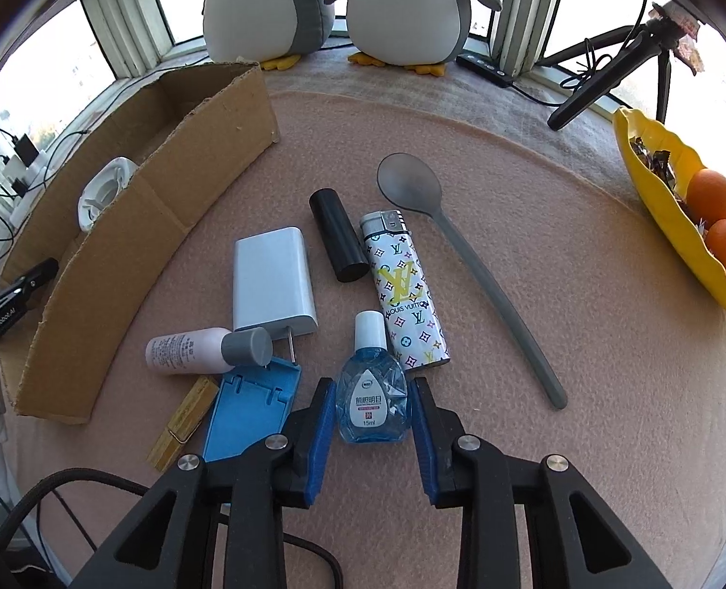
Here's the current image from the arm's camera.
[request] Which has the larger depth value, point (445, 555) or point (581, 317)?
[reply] Point (581, 317)
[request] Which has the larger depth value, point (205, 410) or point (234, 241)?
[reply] Point (234, 241)
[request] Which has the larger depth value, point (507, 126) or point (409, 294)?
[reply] Point (507, 126)
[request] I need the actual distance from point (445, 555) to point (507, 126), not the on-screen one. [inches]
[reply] ~11.6 in
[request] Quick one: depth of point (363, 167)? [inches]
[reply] ~7.0 in
